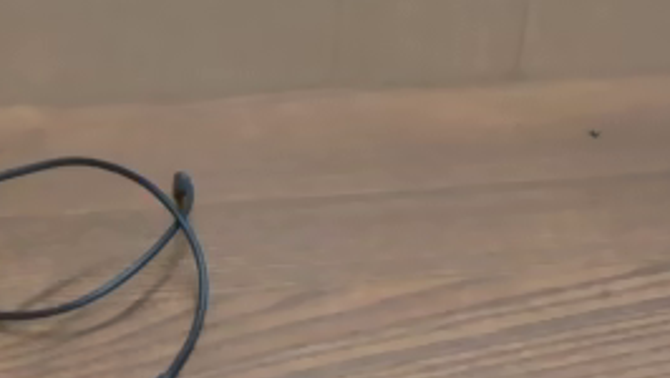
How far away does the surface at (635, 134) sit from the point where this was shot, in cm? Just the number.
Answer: 58.8
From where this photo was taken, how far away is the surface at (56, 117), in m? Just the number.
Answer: 0.570
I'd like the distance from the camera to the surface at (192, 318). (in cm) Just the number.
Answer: 38.4
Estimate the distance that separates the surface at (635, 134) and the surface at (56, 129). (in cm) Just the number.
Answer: 39.8
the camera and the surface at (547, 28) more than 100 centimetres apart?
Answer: No.
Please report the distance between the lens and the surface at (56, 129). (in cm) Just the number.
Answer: 55.4
